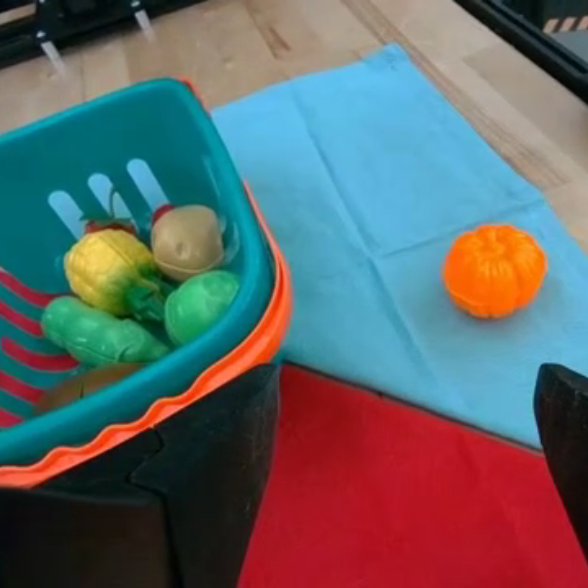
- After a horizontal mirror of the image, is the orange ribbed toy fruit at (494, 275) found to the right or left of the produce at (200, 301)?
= left
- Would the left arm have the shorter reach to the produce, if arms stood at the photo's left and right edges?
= yes
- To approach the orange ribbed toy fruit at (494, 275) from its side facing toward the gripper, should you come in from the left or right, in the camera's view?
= left
